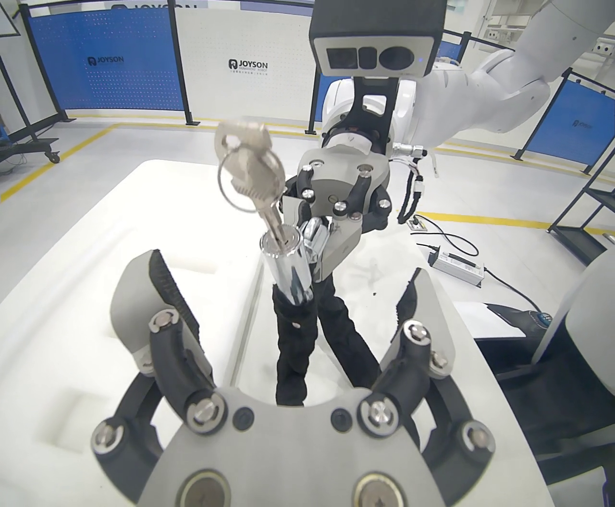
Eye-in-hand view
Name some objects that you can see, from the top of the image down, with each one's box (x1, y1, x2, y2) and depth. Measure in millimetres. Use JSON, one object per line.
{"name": "blue partition panel", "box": [31, 8, 183, 110], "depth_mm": 2242}
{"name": "white partition panel", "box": [176, 9, 315, 122], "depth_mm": 2335}
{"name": "blue partition panel", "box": [315, 41, 460, 121], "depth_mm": 2310}
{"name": "white foam tray", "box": [0, 160, 264, 507], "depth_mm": 178}
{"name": "grey power adapter", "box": [428, 247, 484, 287], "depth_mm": 1224}

